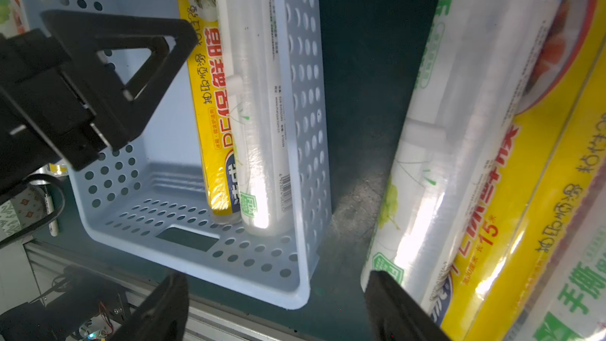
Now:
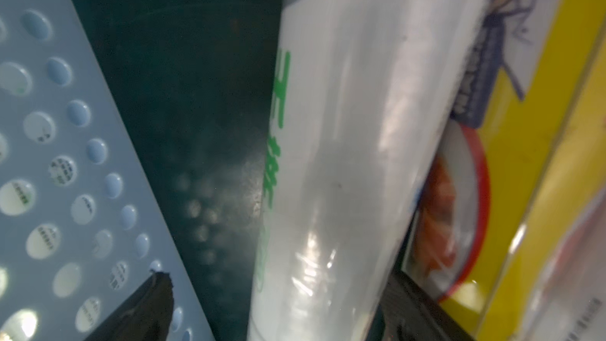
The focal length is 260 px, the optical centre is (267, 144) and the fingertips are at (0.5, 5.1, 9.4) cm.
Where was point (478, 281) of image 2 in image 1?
[579, 68]
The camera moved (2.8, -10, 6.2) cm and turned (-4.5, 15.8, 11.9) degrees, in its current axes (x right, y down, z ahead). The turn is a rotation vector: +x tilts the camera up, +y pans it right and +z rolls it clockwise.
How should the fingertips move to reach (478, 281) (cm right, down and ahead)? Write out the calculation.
Match in image 1: (579, 68)
Lens distortion: small
With the camera's turn undone = (579, 68) rotated by (4.5, -15.8, -11.9) degrees = (433, 20)
Parallax in y = 20 - 281 = -261 px
Pixels from centre = 20 - 144 = -124 px
Depth = (focal length · move down - pixels from centre · move ahead) / parallax = (260 · (-10) - (-124) · 6.2) / (-261) = (-2600 - (-768.8)) / (-261) = -1831.2 / (-261) = 7.0 cm
Right of the camera ≈ 5.7 cm
Down from the camera ≈ 3.5 cm
Offset = (right, down, depth) - fingertips = (5.7, 3.5, 7.0) - (0.5, 5.1, 9.4) = (5.2, -1.6, -2.4) cm
Would the fingertips close on that exact spot? no
